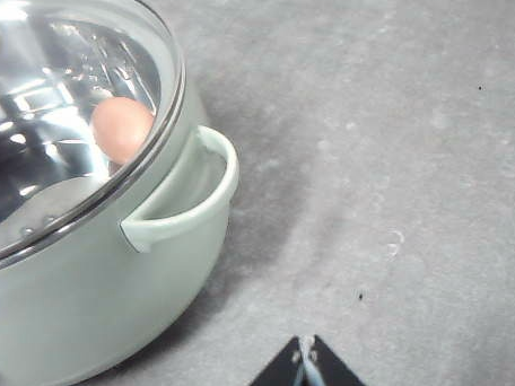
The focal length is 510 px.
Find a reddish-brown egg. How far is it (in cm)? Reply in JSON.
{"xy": [121, 126], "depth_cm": 34.0}
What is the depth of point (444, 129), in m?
0.425
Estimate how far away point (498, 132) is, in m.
0.418
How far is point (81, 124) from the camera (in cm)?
37.6
